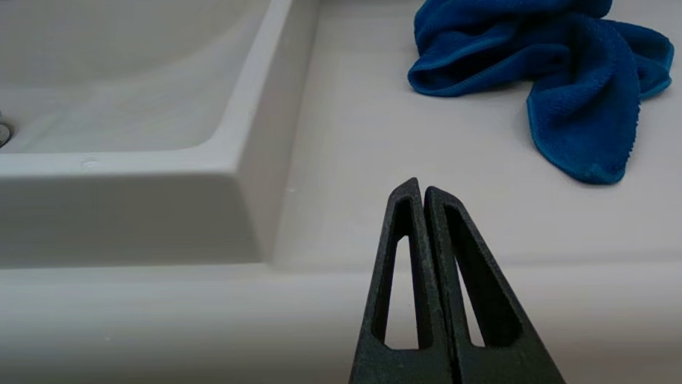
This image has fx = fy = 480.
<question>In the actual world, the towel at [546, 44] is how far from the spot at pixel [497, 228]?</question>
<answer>Approx. 16 centimetres.</answer>
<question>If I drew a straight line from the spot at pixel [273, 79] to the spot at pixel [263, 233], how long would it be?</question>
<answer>Approx. 9 centimetres.</answer>
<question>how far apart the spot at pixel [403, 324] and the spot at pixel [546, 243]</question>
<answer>Approx. 9 centimetres.</answer>
